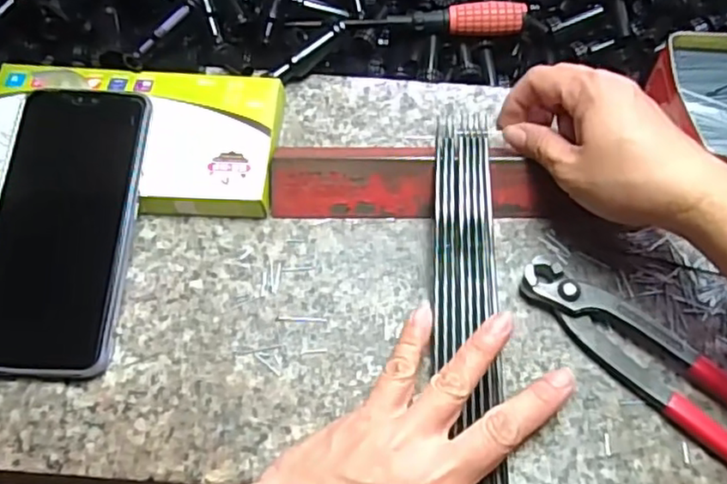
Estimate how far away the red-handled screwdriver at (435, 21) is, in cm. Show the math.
Edge pixels: (284, 22), (524, 21)
Real size across the line of sight ~ 16.5 cm
Size in the image = sqrt((524 - 284)**2 + (22 - 21)**2) = 240 px
Focal length ~ 660 px
Distance from the camera = focal length * real size / size in the image = 660 * 16.5 / 240 = 45.4 cm
